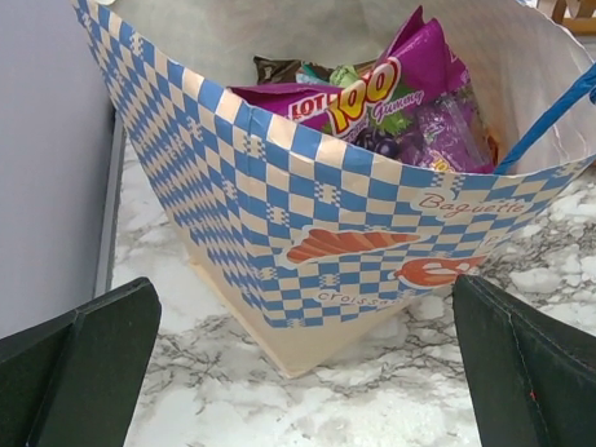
The surface at (x=290, y=5) to the surface at (x=266, y=96), how far?
Options: 199 millimeters | 122 millimeters
-> 199 millimeters
Report the point-to-point distance between the surface at (x=392, y=32) and the surface at (x=556, y=420).
Options: 863 millimeters | 413 millimeters
-> 413 millimeters
Depth of the surface at (x=582, y=199) from the viewer?
Options: 269 millimeters | 437 millimeters
-> 437 millimeters
